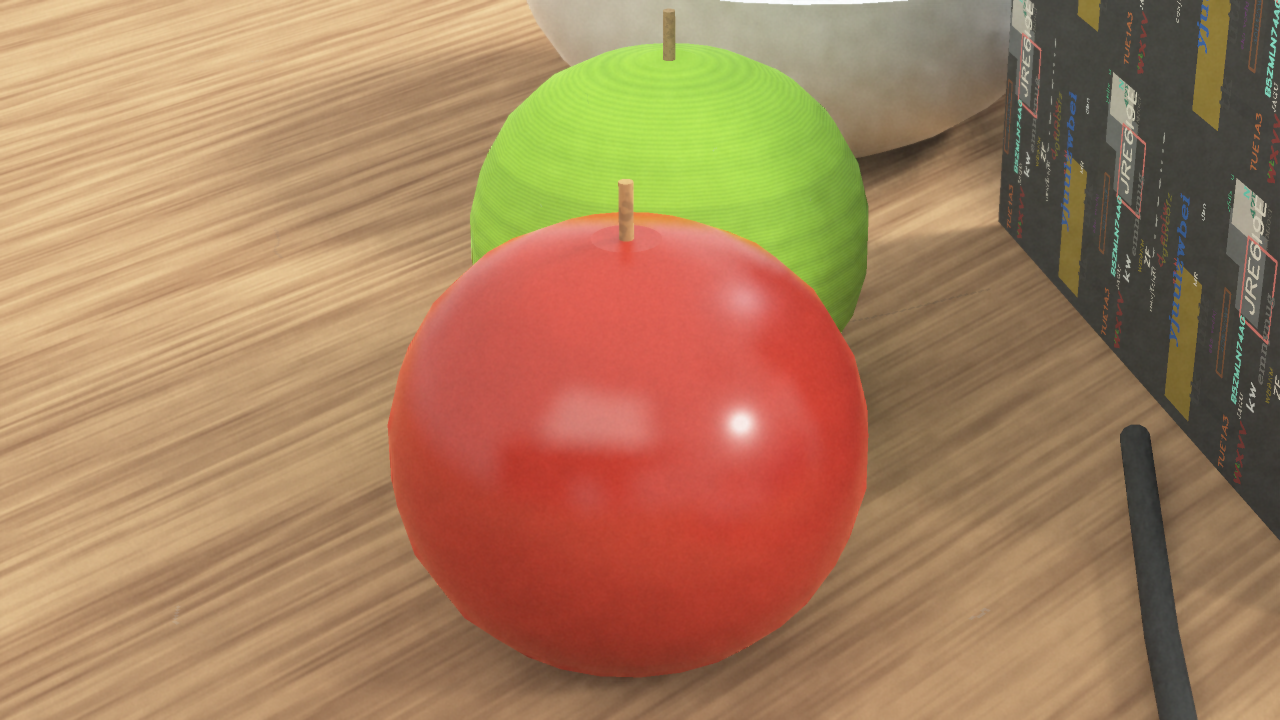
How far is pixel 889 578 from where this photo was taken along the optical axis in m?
0.448

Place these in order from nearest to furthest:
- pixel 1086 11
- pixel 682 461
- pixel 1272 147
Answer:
pixel 682 461 < pixel 1272 147 < pixel 1086 11

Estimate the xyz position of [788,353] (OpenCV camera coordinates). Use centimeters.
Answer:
(2.4, -0.1, 38.8)

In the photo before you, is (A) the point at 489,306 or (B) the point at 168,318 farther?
(B) the point at 168,318

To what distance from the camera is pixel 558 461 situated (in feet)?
1.233

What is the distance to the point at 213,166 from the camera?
2.110ft

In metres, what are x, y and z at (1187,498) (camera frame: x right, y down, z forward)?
(0.109, 0.027, 0.474)

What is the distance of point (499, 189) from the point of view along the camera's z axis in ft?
1.568

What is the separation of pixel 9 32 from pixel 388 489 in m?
0.333

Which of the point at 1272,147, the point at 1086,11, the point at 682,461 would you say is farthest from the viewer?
the point at 1086,11

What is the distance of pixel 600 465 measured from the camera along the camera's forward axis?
375mm

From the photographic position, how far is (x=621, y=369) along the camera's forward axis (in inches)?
14.84

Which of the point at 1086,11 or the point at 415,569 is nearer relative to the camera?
the point at 415,569

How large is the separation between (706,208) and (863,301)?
0.361 feet

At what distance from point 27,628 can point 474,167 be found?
9.41 inches

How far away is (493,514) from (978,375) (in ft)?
0.572

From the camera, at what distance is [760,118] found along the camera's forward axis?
1.541ft

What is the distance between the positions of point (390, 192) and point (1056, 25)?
18.1cm

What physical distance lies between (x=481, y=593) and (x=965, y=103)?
0.269m

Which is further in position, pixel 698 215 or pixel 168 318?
pixel 168 318

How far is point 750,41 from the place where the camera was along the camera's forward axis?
1.914 feet

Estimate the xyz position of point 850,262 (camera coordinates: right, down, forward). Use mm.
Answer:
(42, -20, 480)

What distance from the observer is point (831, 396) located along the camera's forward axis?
1.288 feet
